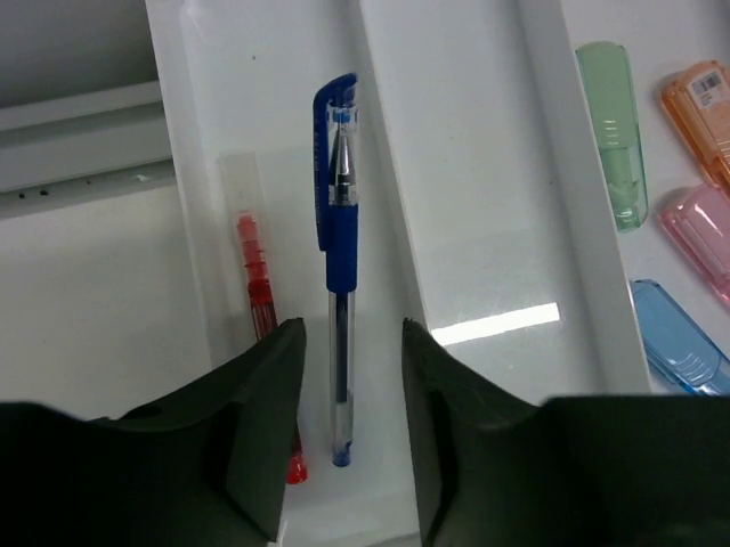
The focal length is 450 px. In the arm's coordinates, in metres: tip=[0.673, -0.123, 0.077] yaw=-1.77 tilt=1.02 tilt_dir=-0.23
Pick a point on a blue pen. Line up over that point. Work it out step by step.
Blue pen: at (335, 111)
Going straight down, the gripper lands at: (349, 329)
Error right in the picture ≈ -0.003 m
Error up in the picture ≈ 0.056 m
Picture right, in the arm's axes = (cos(yaw), sin(yaw)) = (cos(-1.77), sin(-1.77)) = (-0.198, -0.980)
Picture up, in the arm's axes = (-sin(yaw), cos(yaw)) = (0.980, -0.198)
Move = error right × picture right + error up × picture up = -0.003 × (-0.198, -0.980) + 0.056 × (0.980, -0.198) = (0.055, -0.008) m
Target = tip + move = (0.673, -0.123) + (0.055, -0.008) = (0.728, -0.131) m
Distance to move = √(0.055² + (-0.008)²) = 0.056 m
Lined up before moving (within 0.02 m)? 0.056 ≥ 0.02, so no
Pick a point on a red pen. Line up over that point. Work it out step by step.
Red pen: at (259, 287)
Going straight down, the gripper lands at: (349, 329)
Error right in the picture ≈ -0.038 m
Error up in the picture ≈ 0.019 m
Picture right, in the arm's axes = (cos(yaw), sin(yaw)) = (cos(-1.77), sin(-1.77)) = (-0.198, -0.980)
Picture up, in the arm's axes = (-sin(yaw), cos(yaw)) = (0.980, -0.198)
Move = error right × picture right + error up × picture up = -0.038 × (-0.198, -0.980) + 0.019 × (0.980, -0.198) = (0.026, 0.033) m
Target = tip + move = (0.673, -0.123) + (0.026, 0.033) = (0.699, -0.090) m
Distance to move = √(0.026² + 0.033²) = 0.042 m
Lined up before moving (within 0.02 m)? 0.042 ≥ 0.02, so no
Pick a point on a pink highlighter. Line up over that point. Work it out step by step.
Pink highlighter: at (696, 221)
Going straight down, the gripper lands at: (349, 329)
Error right in the picture ≈ 0.155 m
Error up in the picture ≈ 0.047 m
Picture right, in the arm's axes = (cos(yaw), sin(yaw)) = (cos(-1.77), sin(-1.77)) = (-0.198, -0.980)
Picture up, in the arm's axes = (-sin(yaw), cos(yaw)) = (0.980, -0.198)
Move = error right × picture right + error up × picture up = 0.155 × (-0.198, -0.980) + 0.047 × (0.980, -0.198) = (0.015, -0.161) m
Target = tip + move = (0.673, -0.123) + (0.015, -0.161) = (0.688, -0.284) m
Distance to move = √(0.015² + (-0.161)²) = 0.162 m
Lined up before moving (within 0.02 m)? 0.162 ≥ 0.02, so no
